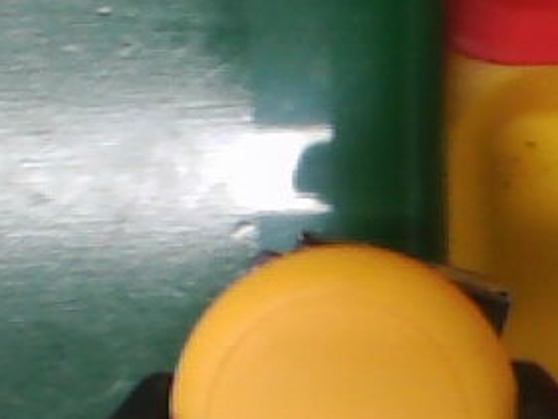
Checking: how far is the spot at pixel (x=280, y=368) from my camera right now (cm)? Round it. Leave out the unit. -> 10
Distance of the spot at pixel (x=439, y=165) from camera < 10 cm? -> No.
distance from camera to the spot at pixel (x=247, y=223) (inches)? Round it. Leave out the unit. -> 8
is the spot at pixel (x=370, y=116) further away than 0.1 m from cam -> Yes.
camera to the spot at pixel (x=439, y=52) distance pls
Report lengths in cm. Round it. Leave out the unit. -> 21
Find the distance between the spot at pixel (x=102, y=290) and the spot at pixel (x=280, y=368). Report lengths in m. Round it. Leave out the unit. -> 0.12
